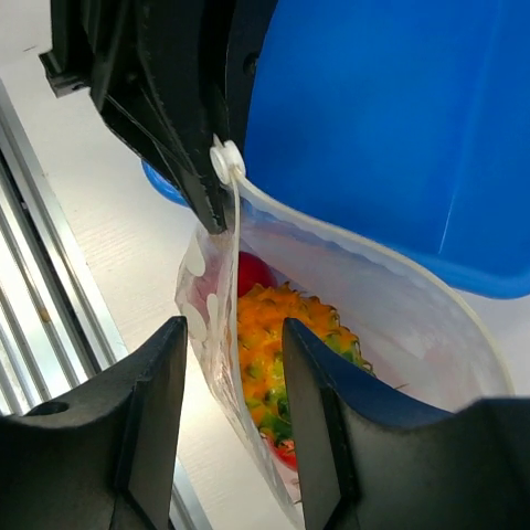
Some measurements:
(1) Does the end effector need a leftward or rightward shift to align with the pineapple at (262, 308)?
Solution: Right.
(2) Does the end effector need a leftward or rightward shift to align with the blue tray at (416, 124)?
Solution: Right.
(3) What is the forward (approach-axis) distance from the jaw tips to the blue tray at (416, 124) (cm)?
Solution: Around 31.6 centimetres.
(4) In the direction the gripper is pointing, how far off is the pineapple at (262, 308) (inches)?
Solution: Around 3.3 inches.
